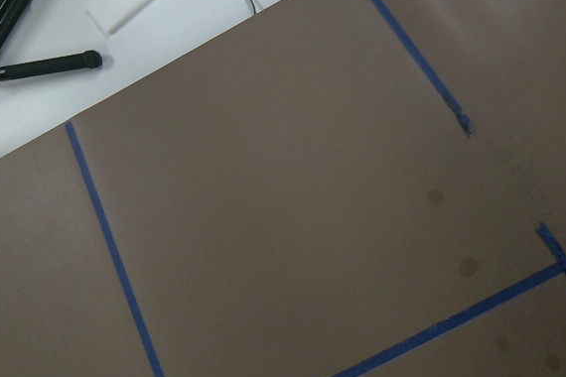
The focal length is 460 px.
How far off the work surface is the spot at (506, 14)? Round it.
0 cm.

